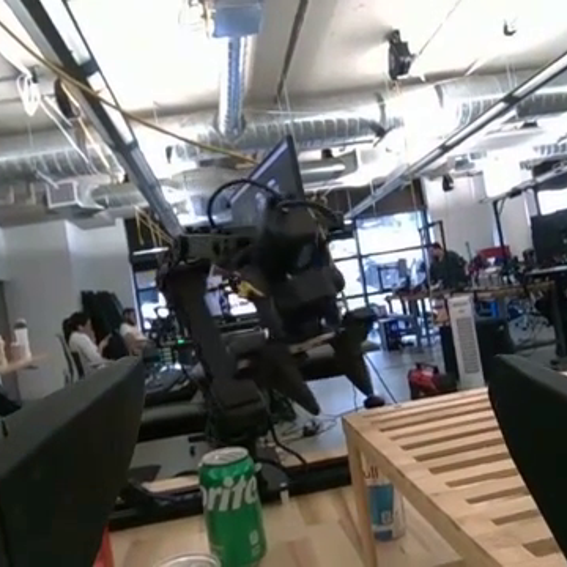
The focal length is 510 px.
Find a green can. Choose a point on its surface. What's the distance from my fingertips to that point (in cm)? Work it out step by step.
Where the fingertips would meet: at (325, 376), depth ≈ 10.9 cm
Green can: at (227, 481), depth ≈ 55.8 cm
Ahead = object depth − fingertip depth = 55.8 − 10.9 = 44.9 cm
Right of the fingertips ≈ -6.3 cm
Down from the fingertips ≈ 19.1 cm
Distance = √(ahead² + right² + down²) = √(44.9² + (-6.3)² + 19.1²) = 49.2 cm
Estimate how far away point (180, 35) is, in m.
3.444
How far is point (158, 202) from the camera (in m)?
4.952
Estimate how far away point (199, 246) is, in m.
0.749
